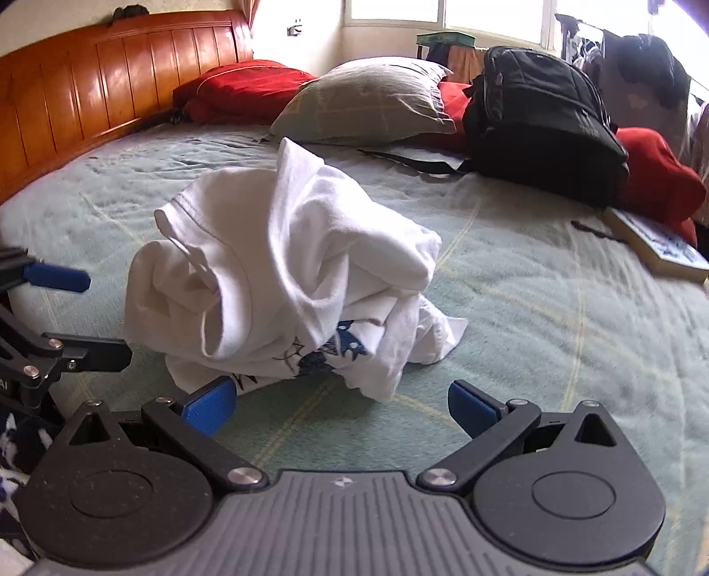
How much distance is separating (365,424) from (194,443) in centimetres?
14.1

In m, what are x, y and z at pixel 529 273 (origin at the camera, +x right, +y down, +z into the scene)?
(0.202, -0.034, 0.318)

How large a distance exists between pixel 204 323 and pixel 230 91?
3.529ft

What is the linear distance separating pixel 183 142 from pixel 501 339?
0.925 meters

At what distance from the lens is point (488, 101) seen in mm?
479

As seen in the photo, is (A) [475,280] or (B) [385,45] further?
(B) [385,45]

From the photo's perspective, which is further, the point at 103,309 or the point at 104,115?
the point at 104,115

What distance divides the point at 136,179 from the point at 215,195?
1.713ft

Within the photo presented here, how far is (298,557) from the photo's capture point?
0.038m

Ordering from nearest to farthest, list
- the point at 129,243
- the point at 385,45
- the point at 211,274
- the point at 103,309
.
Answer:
the point at 211,274 → the point at 103,309 → the point at 129,243 → the point at 385,45

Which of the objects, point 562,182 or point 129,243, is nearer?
point 129,243

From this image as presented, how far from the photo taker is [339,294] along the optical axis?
153mm

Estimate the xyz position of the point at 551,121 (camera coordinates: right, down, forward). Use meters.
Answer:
(0.361, -0.316, 0.423)

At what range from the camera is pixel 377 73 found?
0.684 m

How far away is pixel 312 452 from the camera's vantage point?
0.589 feet

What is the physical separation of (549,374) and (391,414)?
0.133 meters

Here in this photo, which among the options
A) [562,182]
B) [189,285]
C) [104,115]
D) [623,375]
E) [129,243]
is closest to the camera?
[189,285]

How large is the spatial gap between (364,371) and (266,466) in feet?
0.264

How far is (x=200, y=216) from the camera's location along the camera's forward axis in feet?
0.577

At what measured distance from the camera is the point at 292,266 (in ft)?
0.515

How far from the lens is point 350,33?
202.5 cm

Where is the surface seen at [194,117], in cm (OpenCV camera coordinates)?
(-54.0, -67.7, 97.3)

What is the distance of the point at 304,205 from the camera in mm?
174
